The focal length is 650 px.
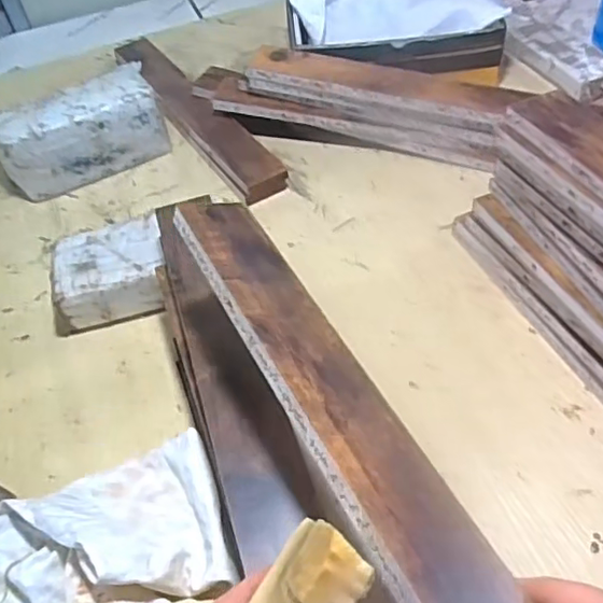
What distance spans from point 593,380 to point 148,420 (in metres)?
0.428

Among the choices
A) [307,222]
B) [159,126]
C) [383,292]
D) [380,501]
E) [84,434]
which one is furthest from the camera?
[159,126]

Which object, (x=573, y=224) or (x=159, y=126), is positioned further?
(x=159, y=126)

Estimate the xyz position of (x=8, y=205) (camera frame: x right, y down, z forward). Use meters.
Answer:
(-0.402, -0.132, 0.885)

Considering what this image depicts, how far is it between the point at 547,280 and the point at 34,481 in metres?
0.517

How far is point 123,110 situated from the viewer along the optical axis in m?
0.851

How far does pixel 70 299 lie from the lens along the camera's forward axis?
68.1 cm

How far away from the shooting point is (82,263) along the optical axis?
0.703 m

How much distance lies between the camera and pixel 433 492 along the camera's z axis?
14.39 inches

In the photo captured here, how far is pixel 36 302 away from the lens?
2.489 feet

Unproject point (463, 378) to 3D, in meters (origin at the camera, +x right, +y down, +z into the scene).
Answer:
(0.159, 0.076, 0.634)

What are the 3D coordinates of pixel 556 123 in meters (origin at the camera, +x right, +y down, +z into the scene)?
(0.230, -0.161, 0.583)

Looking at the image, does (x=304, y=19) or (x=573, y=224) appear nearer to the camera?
(x=573, y=224)

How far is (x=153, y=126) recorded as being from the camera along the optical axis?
2.910 feet

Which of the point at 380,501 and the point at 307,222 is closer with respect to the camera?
the point at 380,501

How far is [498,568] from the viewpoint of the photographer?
1.112ft

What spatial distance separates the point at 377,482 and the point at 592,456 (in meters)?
0.298

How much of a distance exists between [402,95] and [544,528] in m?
0.544

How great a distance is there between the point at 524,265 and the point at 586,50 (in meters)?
0.519

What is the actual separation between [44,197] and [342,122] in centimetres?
41.6

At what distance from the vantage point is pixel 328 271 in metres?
0.734

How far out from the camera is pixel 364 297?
0.703m

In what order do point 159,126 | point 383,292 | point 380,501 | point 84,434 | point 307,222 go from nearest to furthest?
1. point 380,501
2. point 84,434
3. point 383,292
4. point 307,222
5. point 159,126
